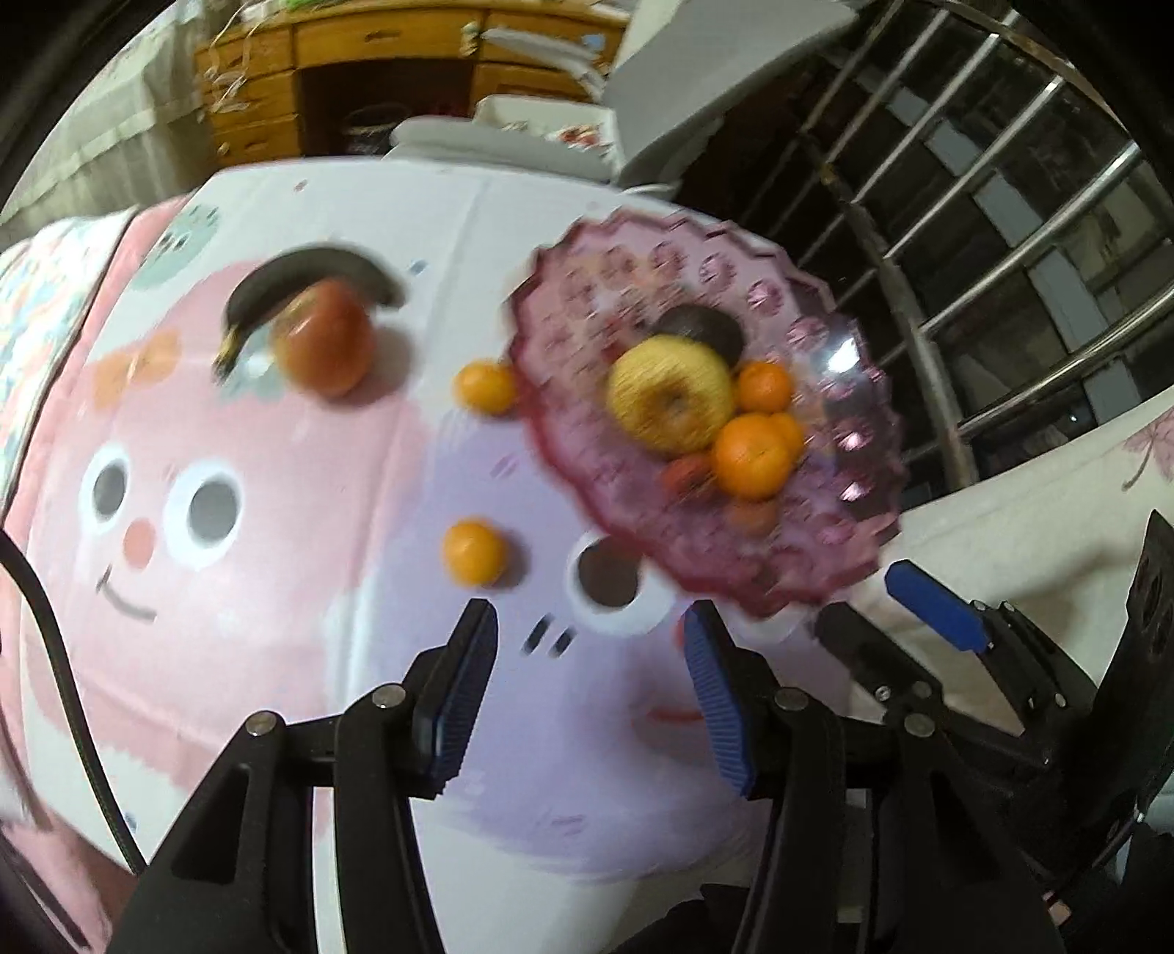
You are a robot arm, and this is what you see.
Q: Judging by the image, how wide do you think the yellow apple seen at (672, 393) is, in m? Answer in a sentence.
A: From the image, the width of the yellow apple seen at (672, 393) is estimated at 0.066 metres.
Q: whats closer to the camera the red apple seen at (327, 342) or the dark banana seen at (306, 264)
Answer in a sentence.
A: The red apple seen at (327, 342) and the dark banana seen at (306, 264) differ in depth, and the closer of them is the red apple.
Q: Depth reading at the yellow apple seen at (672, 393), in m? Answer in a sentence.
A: The camera sees the yellow apple seen at (672, 393) at a depth of 0.228 metres.
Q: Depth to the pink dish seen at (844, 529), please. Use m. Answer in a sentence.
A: The camera sees the pink dish seen at (844, 529) at a depth of 0.246 metres.
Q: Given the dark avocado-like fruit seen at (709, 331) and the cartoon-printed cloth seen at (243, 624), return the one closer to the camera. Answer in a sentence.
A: The dark avocado-like fruit seen at (709, 331) and the cartoon-printed cloth seen at (243, 624) differ in depth, and the closer of them is the cartoon-printed cloth.
